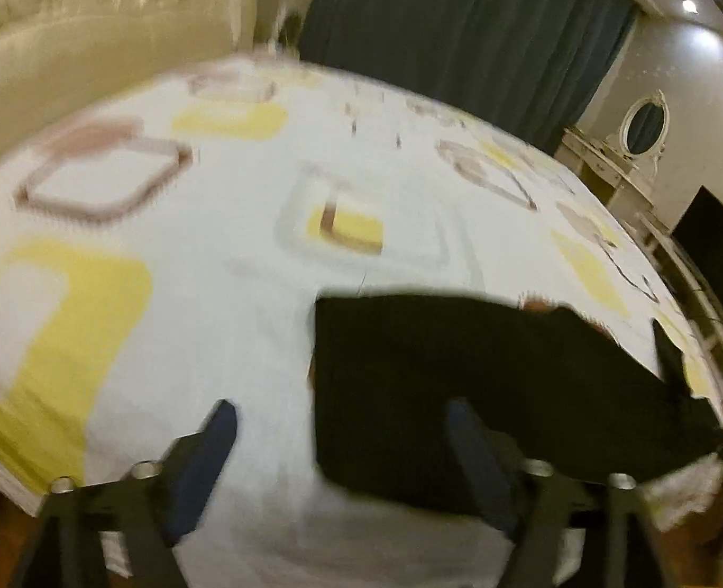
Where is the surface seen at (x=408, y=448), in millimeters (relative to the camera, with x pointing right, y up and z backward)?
(31, -96, -187)

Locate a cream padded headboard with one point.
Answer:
(74, 43)

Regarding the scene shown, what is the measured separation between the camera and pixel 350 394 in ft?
0.667

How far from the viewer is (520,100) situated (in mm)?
2390

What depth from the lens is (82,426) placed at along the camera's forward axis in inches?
5.22

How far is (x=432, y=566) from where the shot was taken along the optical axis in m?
0.142

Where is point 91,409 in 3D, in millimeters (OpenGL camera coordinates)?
(-170, -70, -142)

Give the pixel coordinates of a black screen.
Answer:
(719, 261)

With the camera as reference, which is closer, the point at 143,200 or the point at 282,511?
the point at 282,511

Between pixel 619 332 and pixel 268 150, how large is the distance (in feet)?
2.106

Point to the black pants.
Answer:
(470, 381)

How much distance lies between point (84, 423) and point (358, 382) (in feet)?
0.614

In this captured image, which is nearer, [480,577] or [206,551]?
[206,551]

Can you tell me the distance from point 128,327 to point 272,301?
0.116m

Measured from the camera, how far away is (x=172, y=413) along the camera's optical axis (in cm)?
16.5

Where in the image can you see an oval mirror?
(643, 121)

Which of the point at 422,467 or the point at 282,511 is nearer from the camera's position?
the point at 282,511

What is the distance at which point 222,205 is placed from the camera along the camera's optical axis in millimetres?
322

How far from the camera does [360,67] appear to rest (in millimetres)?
2290

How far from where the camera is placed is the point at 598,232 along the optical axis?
0.792m

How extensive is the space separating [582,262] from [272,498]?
2.179 feet

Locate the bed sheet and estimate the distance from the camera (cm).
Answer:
[180, 281], 23.5 cm
